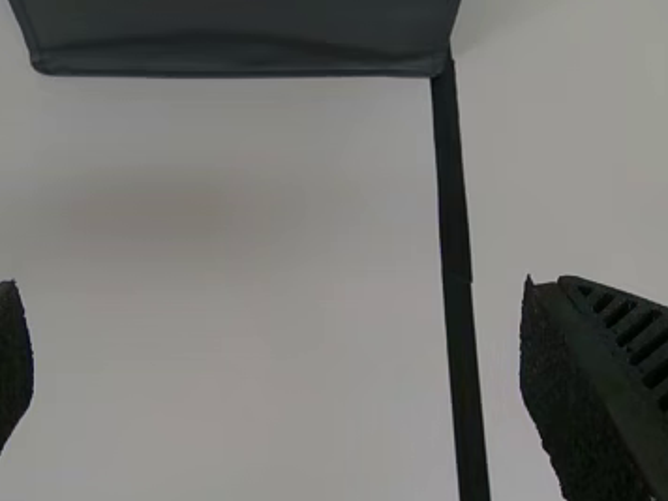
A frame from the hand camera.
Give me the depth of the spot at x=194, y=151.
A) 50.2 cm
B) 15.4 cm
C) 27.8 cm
A) 50.2 cm
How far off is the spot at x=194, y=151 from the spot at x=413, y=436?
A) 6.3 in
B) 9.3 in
B) 9.3 in
